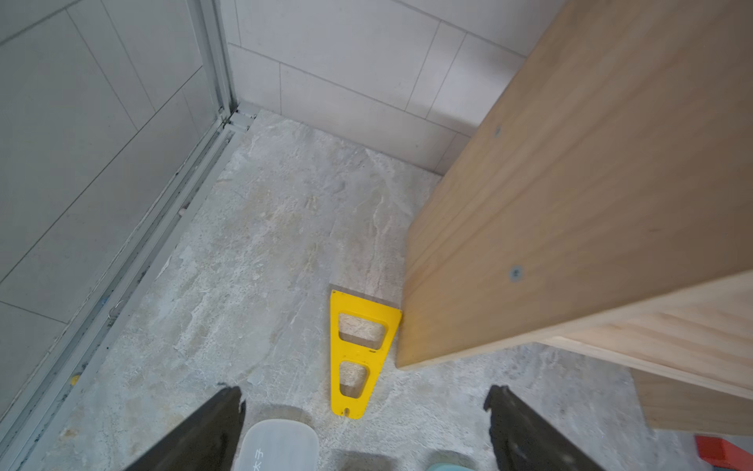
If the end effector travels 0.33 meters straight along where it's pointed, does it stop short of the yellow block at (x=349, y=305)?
No.
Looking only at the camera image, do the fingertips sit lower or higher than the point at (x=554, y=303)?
Lower.
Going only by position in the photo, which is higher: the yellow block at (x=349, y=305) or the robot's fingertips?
The yellow block at (x=349, y=305).
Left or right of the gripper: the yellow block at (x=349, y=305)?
left
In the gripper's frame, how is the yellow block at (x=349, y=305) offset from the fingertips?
Left 0.021 meters / down 0.122 meters / forward 0.202 meters.
